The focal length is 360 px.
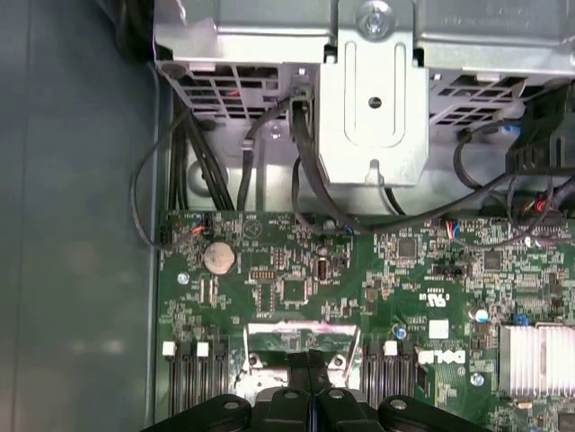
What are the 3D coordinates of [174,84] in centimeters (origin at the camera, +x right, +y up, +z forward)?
(-5.7, 7.0, 18.3)

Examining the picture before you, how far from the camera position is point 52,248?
5.00 inches

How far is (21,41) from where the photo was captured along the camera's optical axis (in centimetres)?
11.2

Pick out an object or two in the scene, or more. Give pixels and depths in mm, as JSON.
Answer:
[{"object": "green motherboard", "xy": [377, 271], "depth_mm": 235}, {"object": "silver metal drive cage", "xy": [373, 108], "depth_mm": 155}]

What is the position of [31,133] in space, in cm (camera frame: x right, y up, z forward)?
(-8.4, 2.8, 11.6)

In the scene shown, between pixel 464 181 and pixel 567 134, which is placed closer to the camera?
pixel 567 134

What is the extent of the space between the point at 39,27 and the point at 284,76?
9.9cm

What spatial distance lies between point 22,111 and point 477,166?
26.1 centimetres

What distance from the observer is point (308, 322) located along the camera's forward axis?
233 millimetres

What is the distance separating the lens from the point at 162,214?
23.1 cm

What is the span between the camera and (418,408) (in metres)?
0.099

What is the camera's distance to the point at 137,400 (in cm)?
20.6

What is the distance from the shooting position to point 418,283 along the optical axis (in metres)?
0.235

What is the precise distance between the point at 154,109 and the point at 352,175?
5.55 inches

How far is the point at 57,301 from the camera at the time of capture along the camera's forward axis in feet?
0.425

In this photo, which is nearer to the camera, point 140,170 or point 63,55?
point 63,55

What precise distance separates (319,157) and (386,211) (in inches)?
4.36

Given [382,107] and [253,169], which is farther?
[253,169]
